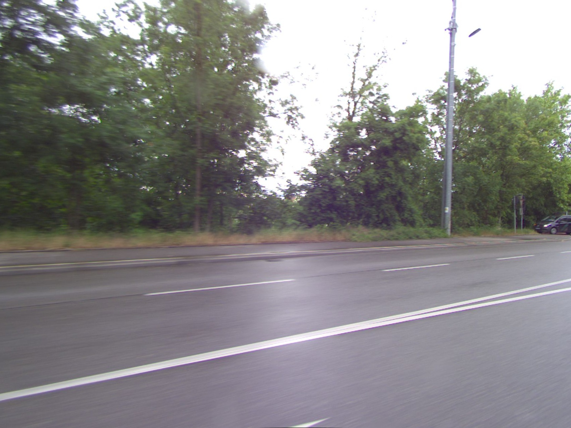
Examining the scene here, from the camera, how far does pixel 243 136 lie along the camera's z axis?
1662 centimetres

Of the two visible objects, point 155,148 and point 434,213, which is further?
point 434,213

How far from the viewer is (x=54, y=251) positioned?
10.4 metres

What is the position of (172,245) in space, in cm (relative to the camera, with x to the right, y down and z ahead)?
(-388, 106, 1236)

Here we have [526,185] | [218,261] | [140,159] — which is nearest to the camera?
[218,261]

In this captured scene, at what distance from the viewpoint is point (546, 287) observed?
7.13m

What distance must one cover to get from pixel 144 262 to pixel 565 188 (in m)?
45.4

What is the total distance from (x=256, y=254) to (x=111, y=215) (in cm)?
700

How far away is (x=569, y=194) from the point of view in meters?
37.7

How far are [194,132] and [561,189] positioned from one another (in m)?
40.4

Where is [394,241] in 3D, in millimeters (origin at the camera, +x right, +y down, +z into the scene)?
(5198, 1250, 16485)

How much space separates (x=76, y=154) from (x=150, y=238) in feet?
13.5

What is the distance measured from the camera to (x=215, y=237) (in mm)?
13941

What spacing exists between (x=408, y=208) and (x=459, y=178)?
4.17m

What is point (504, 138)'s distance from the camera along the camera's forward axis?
2183 centimetres

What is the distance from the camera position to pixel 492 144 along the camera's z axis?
21.8m

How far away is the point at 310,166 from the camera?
18041 mm

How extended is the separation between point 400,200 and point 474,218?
8.79 metres

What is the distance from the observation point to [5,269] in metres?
8.04

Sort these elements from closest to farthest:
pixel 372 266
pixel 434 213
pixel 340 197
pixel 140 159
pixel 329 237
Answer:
1. pixel 372 266
2. pixel 140 159
3. pixel 329 237
4. pixel 340 197
5. pixel 434 213

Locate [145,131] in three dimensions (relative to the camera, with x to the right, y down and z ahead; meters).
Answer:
(-4.84, -2.74, 12.47)

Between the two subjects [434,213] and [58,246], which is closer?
[58,246]

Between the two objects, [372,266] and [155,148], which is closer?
[372,266]
